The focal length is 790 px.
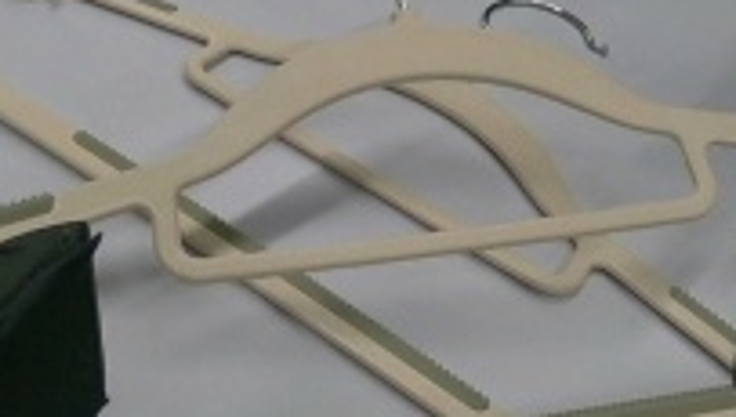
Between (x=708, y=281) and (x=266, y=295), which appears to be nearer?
(x=266, y=295)

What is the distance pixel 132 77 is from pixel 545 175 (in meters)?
0.146

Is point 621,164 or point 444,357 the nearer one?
point 444,357

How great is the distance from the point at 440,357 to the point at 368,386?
0.023 m

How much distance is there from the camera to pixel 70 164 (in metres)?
0.238

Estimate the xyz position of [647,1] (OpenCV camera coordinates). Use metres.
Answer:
(0.128, -0.095, 0.369)

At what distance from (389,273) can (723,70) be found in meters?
0.195

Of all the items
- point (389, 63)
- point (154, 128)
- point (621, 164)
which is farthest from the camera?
point (621, 164)

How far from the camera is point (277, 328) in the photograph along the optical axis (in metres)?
0.212

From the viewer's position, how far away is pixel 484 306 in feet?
0.750

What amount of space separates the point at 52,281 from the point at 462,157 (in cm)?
20.2

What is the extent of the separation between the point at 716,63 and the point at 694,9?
43mm

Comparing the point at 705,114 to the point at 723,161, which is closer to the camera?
the point at 705,114

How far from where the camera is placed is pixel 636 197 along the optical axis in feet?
0.896

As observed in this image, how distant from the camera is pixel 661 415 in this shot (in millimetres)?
214

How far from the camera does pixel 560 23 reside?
344 millimetres

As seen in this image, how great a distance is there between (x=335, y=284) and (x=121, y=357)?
0.062 metres

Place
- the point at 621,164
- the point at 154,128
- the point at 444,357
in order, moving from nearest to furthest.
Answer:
the point at 444,357, the point at 154,128, the point at 621,164

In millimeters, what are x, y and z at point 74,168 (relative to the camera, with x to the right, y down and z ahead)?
(-90, -12, 238)

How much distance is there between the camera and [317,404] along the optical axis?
0.198 m

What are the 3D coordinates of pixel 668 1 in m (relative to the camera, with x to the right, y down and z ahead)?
(0.139, -0.096, 0.372)

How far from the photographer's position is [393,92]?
11.45 inches

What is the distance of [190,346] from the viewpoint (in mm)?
203
